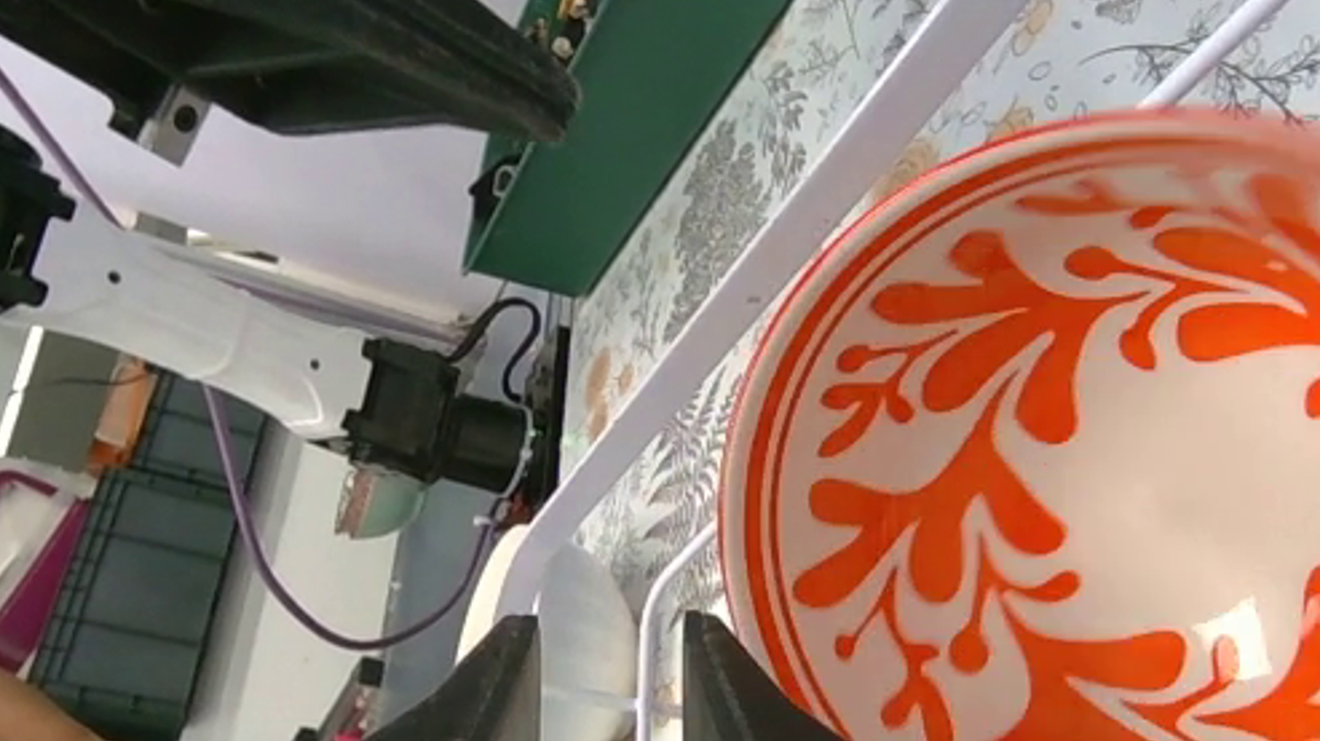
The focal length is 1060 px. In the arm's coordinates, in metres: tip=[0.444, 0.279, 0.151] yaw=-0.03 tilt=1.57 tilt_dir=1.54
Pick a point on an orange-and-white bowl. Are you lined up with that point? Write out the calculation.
Orange-and-white bowl: at (1096, 490)
Going straight down, the gripper lands at: (905, 710)
Offset right in the picture ≈ 0.035 m
Offset up in the picture ≈ 0.024 m
Picture right, in the arm's axes = (cos(yaw), sin(yaw)) = (cos(-0.03), sin(-0.03)) = (1.000, -0.030)
Picture up, in the arm's axes = (-sin(yaw), cos(yaw)) = (0.030, 1.000)
Move = offset right · picture right + offset up · picture up = 0.035 · (1.000, -0.030) + 0.024 · (0.030, 1.000) = (0.036, 0.023) m
Goal = tip + move = (0.444, 0.279) + (0.036, 0.023) = (0.480, 0.302) m
Length of the move = √(0.036² + 0.023²) = 0.043 m
Lined up (within 0.02 m)? 0.043 ≥ 0.02, so no
